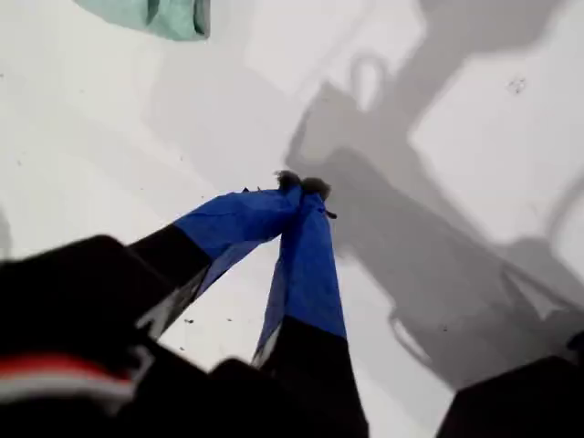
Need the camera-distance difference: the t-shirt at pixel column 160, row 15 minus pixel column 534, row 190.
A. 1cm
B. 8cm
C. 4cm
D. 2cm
B
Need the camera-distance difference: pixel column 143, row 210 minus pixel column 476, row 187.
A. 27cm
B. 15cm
B
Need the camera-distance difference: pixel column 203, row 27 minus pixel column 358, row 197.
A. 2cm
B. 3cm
B
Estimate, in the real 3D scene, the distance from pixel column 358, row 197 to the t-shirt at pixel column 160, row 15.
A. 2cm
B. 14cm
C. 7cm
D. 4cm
B
